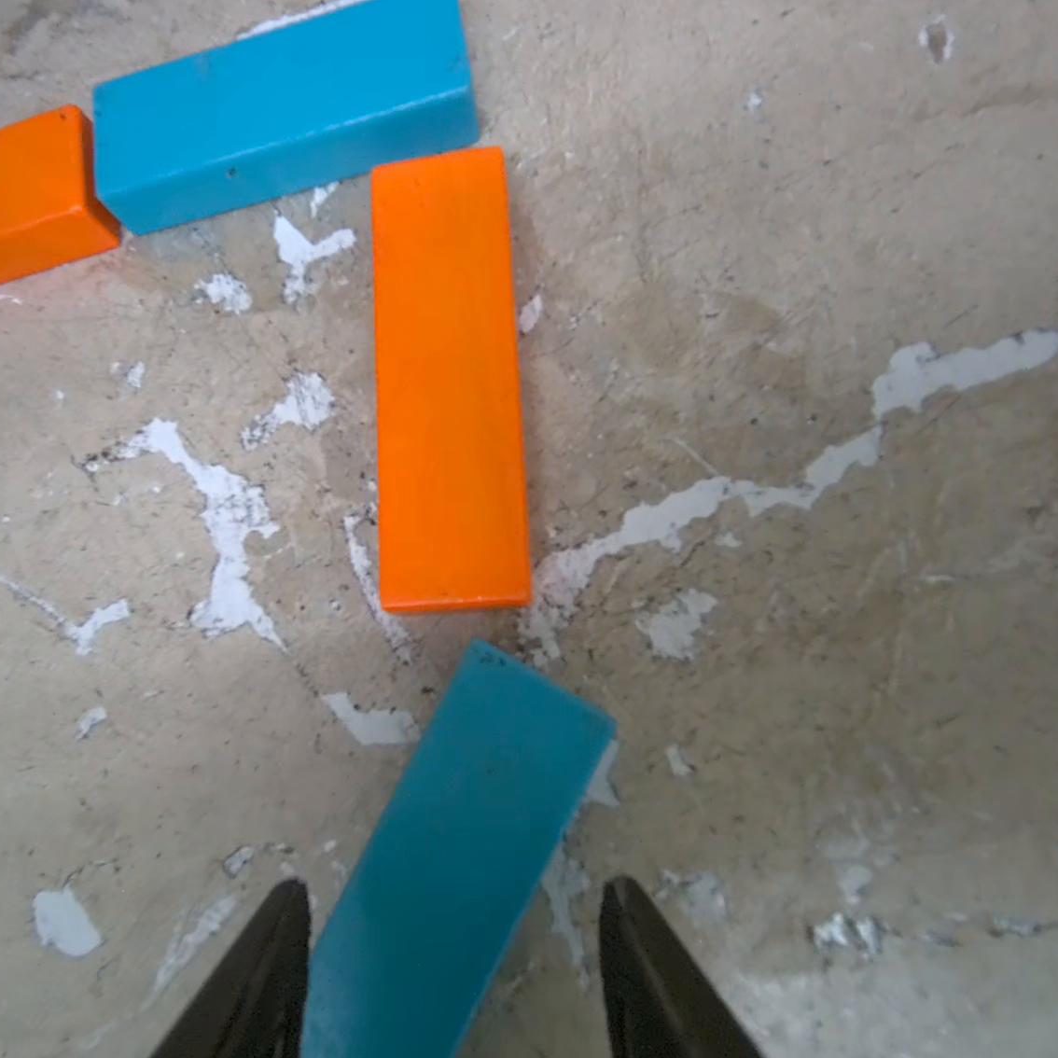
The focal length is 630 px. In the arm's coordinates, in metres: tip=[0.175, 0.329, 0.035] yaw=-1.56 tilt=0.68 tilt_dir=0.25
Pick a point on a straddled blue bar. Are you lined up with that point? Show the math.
Straddled blue bar: at (452, 873)
Where the gripper would land if it went straight down: (468, 888)
Offset right in the image ≈ -0.003 m
Offset up in the image ≈ 0.002 m
Image right, in the arm's axes = (cos(yaw), sin(yaw)) = (cos(-1.56), sin(-1.56)) = (0.011, -1.000)
Image up, in the arm's axes = (-sin(yaw), cos(yaw)) = (1.000, 0.011)
Move = offset right × image right + offset up × image up = -0.003 × (0.011, -1.000) + 0.002 × (1.000, 0.011) = (0.002, 0.003) m
New position = tip + move = (0.175, 0.329) + (0.002, 0.003) = (0.177, 0.332) m
Distance to move = √(0.002² + 0.003²) = 0.004 m
Lined up (within 0.02 m)? 0.004 < 0.02, so yes
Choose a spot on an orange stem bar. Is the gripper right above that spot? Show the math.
Orange stem bar: at (448, 379)
Where the gripper would land if it went straight down: (468, 888)
Offset right in the image ≈ -0.004 m
Offset up in the image ≈ 0.088 m
Image right, in the arm's axes = (cos(yaw), sin(yaw)) = (cos(-1.56), sin(-1.56)) = (0.011, -1.000)
Image up, in the arm's axes = (-sin(yaw), cos(yaw)) = (1.000, 0.011)
Move = offset right × image right + offset up × image up = -0.004 × (0.011, -1.000) + 0.088 × (1.000, 0.011) = (0.088, 0.005) m
New position = tip + move = (0.175, 0.329) + (0.088, 0.005) = (0.263, 0.334) m
Distance to move = √(0.088² + 0.005²) = 0.088 m
Lined up (within 0.02 m)? 0.088 ≥ 0.02, so no
